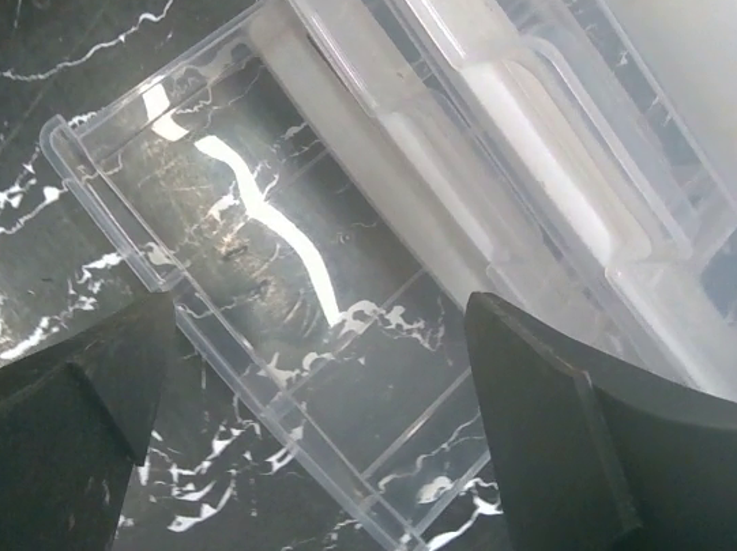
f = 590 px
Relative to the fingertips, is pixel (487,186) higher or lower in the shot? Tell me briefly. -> In the shot, pixel (487,186) appears higher than the fingertips.
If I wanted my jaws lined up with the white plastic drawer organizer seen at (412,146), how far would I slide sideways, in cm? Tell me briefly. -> It's 4.0 centimeters to the right.
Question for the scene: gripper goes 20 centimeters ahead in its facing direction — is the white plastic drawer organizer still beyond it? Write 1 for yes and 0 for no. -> 0
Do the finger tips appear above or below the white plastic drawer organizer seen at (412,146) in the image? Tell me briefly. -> The finger tips appear below the white plastic drawer organizer seen at (412,146) in the image.
